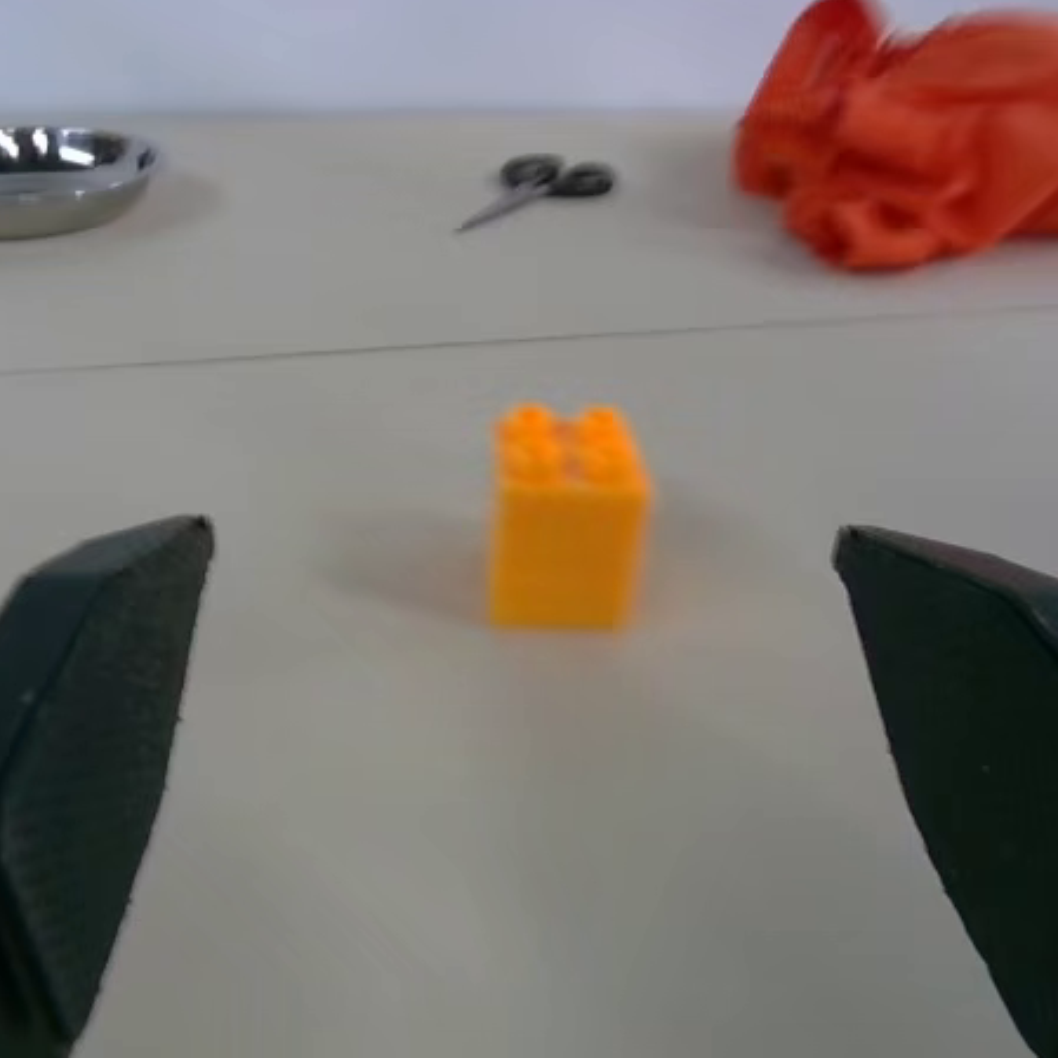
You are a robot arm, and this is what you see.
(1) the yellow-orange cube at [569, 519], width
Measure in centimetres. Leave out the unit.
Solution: 3.3
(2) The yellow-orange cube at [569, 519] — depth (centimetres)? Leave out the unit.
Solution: 20.7
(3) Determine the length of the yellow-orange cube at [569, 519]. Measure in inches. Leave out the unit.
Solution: 2.0
